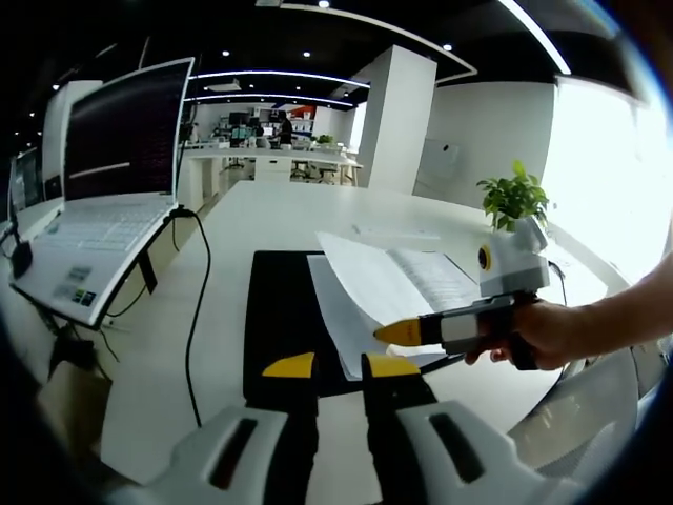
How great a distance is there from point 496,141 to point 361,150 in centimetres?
199.7

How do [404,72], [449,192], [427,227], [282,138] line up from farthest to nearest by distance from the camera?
[282,138] > [449,192] > [404,72] > [427,227]

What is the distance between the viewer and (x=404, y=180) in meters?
3.04

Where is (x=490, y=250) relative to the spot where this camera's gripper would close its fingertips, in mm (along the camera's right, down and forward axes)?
(140, -60, 59)

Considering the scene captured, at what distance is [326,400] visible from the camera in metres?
0.20

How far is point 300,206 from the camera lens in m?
0.74

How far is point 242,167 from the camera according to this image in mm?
4949

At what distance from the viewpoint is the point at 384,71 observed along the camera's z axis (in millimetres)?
2235

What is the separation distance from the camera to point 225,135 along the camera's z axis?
16.117ft

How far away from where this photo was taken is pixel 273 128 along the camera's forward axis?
169.19 inches

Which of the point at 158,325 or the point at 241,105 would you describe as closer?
the point at 158,325

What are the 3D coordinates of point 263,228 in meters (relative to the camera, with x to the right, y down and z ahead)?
(-0.197, -0.062, 0.549)

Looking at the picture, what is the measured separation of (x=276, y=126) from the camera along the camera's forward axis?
430.2 centimetres

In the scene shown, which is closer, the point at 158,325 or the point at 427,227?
the point at 158,325

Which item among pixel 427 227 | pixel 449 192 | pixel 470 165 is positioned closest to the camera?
pixel 427 227

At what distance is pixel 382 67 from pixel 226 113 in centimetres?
511.7

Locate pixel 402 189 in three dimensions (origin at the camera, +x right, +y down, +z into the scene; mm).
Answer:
(934, -932, 3117)

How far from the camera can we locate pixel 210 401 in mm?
168

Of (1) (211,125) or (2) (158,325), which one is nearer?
(2) (158,325)

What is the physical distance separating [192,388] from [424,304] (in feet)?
1.20

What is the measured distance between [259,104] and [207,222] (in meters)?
6.65

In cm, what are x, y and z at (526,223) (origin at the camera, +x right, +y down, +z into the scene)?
(17.2, -2.7, 14.9)

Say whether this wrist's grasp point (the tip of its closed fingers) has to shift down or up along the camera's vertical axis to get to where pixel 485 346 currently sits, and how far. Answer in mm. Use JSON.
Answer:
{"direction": "down", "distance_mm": 32}

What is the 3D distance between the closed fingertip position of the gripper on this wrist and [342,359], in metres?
0.16

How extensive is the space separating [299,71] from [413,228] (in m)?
5.13

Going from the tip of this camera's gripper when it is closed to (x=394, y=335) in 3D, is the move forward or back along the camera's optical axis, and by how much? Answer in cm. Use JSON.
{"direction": "forward", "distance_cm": 7.4}

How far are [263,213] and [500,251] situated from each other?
629mm
